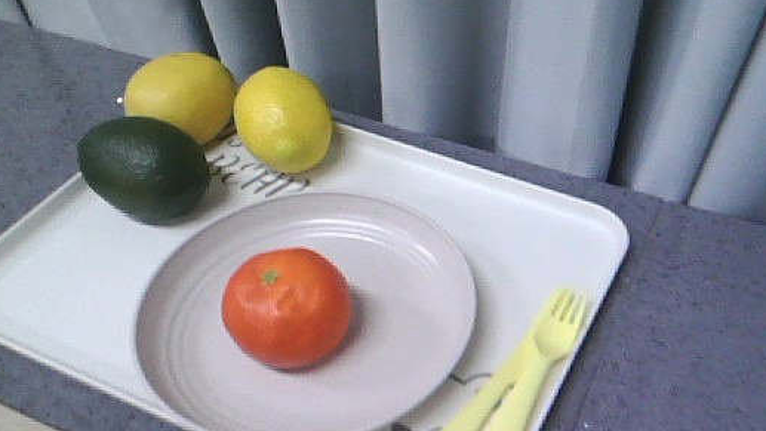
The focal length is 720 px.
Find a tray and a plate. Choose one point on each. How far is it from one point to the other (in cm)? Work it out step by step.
Tray: pixel (76, 262), depth ≈ 50.2 cm
Plate: pixel (409, 276), depth ≈ 49.1 cm
Difference across the image ≈ 22.9 cm
Depth difference = 50.2 - 49.1 = 1.1 cm
Distance = √(difference across the image² + depth difference²) = √(22.9² + 1.1²) = 22.9 cm
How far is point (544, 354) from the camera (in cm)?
43.4
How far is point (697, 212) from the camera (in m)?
0.528
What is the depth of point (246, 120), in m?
0.508
